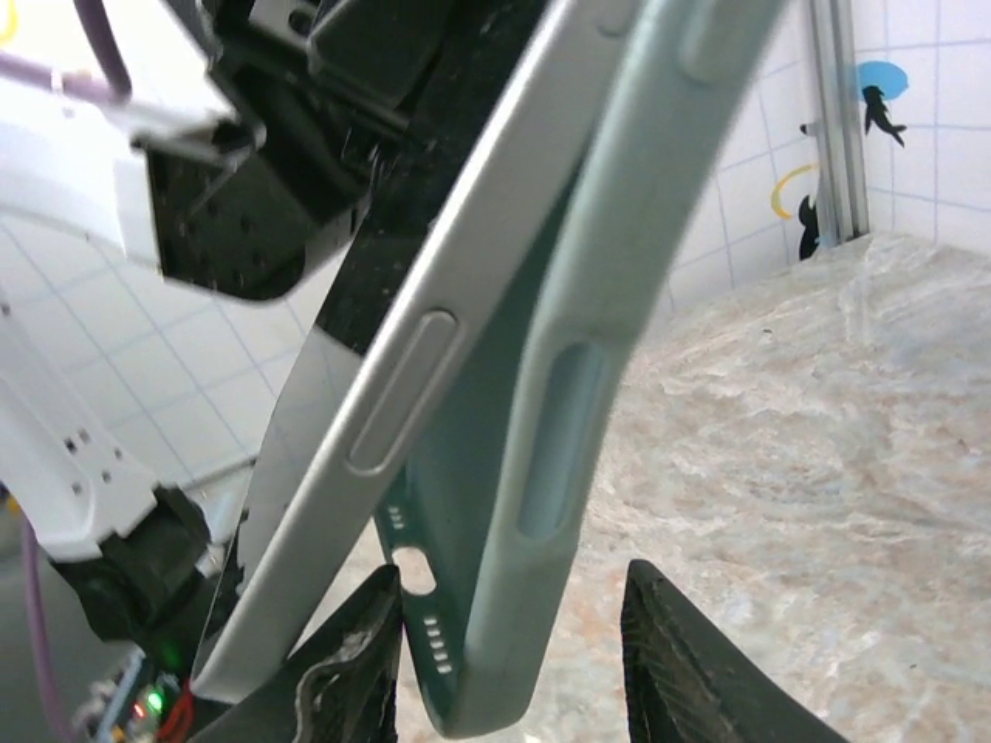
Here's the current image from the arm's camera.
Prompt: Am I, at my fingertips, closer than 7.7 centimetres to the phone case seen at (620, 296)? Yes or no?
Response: Yes.

